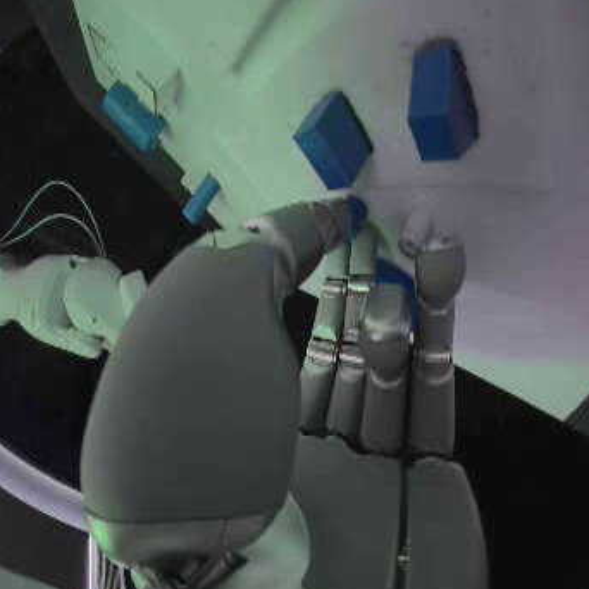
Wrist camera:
Q1. Would the spot at column 321, row 97 be more than 0.054 meters from the camera in this shot? Reply YES or NO.
A1. YES

Q2. Kindly provide the distance between the spot at column 405, row 272 and the spot at column 388, row 143. (Unit: meters)
A2. 0.077

Q3. Where along the depth axis is the spot at column 207, row 157, counting from the camera, in meters?
A3. 0.180

Q4. Next: the spot at column 388, row 143 or the spot at column 241, row 105, which is closer to the camera?
A4. spot at column 388, row 143

Q5. How far is the spot at column 405, row 272 from me, looking through this camera, in meters?
A5. 0.131

